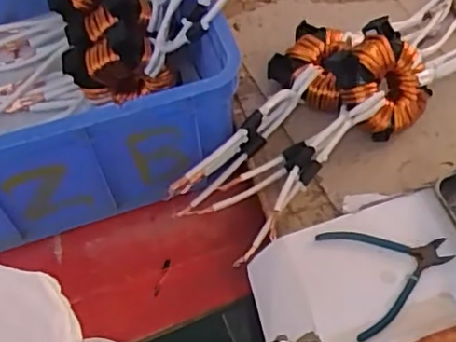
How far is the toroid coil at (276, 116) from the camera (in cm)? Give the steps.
Endpoints: (333, 28), (184, 214)
True size ≈ 31.2 cm
Size in pixels = sqrt((333 - 184)^2 + (214 - 28)^2) = 238 px
Focal length ≈ 630 px
Distance = focal length * true size / size in pixels = 630 * 31.2 / 238 = 82.6 cm
